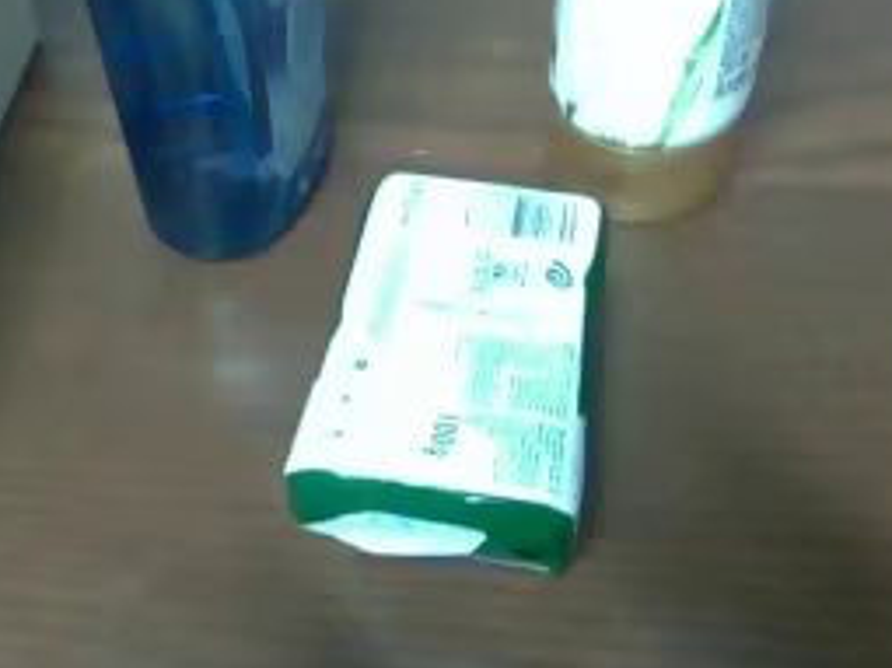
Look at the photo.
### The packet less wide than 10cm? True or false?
True.

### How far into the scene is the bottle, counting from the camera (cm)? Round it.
24cm.

